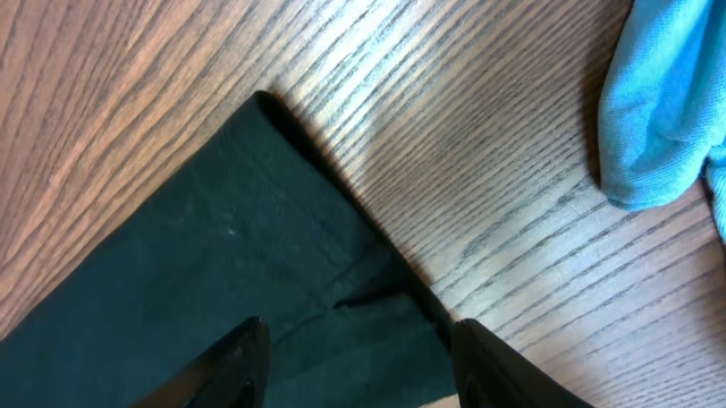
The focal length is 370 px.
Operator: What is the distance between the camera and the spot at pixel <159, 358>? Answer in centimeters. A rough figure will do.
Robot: Somewhere near 22 centimeters.
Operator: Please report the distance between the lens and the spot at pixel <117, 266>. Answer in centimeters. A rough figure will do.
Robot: That's 20 centimeters.
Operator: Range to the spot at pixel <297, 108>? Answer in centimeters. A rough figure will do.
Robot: I'd say 16 centimeters.
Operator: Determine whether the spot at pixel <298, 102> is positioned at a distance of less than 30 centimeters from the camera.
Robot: Yep
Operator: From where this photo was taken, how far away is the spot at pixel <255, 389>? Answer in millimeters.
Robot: It's about 85 millimeters away.
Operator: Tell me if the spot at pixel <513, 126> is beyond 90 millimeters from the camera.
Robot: Yep
